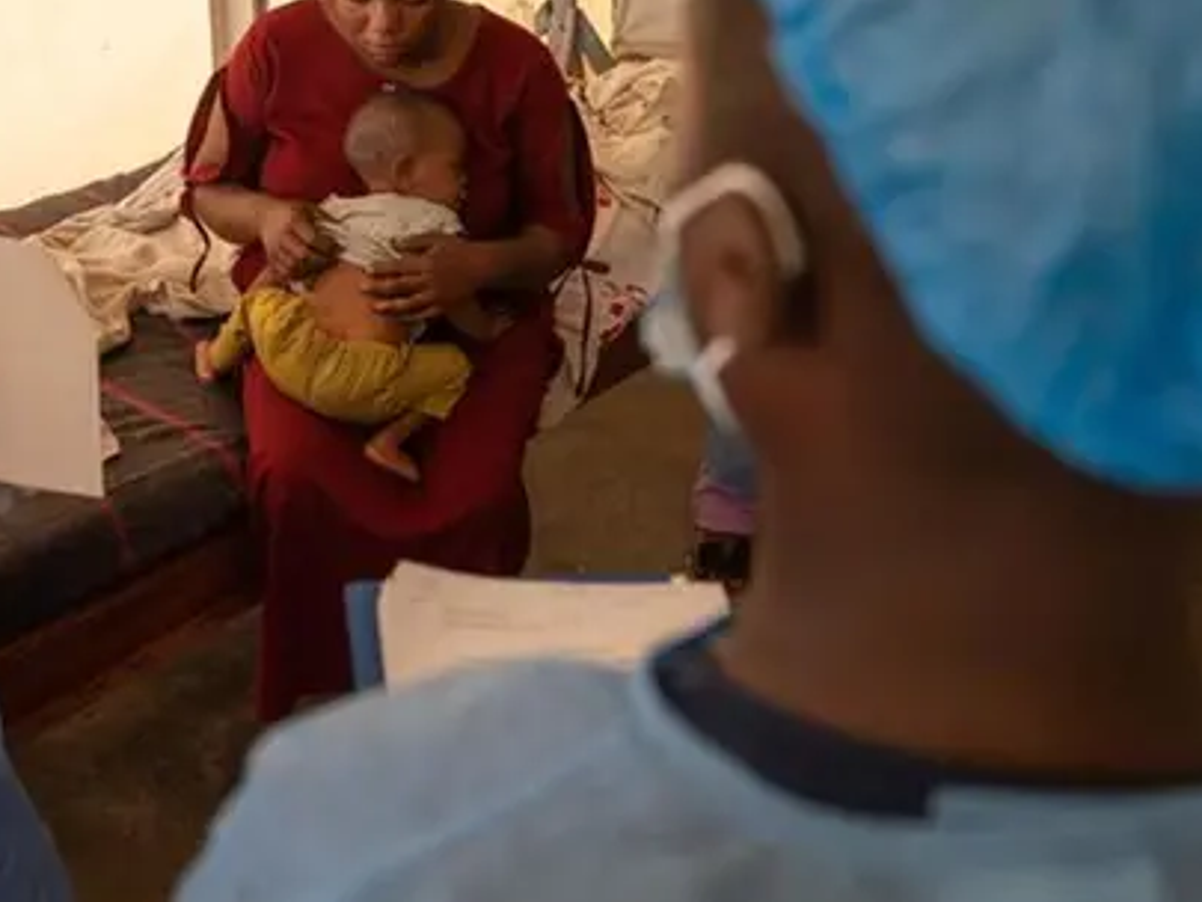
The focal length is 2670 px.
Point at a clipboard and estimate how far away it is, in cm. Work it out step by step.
Location: (372, 612)
Edges: (348, 630), (722, 591)
Size in the image = √((722 - 348)² + (630 - 591)²) = 376 px
Actual size ≈ 20.9 cm
Depth = focal length × actual size / size in the image = 2670 × 20.9 / 376 = 148.4 cm
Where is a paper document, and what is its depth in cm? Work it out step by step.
Location: (526, 621)
Edges: (378, 627), (722, 612)
Size in the image = √((722 - 378)² + (627 - 612)²) = 344 px
Actual size ≈ 19.8 cm
Depth = focal length × actual size / size in the image = 2670 × 19.8 / 344 = 153.7 cm
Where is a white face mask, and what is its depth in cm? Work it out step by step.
Location: (675, 298)
Edges: (710, 428), (740, 164)
Size in the image = √((740 - 710)² + (428 - 164)²) = 266 px
Actual size ≈ 9.6 cm
Depth = focal length × actual size / size in the image = 2670 × 9.6 / 266 = 96.4 cm
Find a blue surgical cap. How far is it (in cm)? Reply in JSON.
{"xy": [1096, 43], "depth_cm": 85.1}
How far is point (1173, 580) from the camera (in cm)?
91.5
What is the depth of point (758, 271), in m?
0.920
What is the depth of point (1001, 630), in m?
0.903
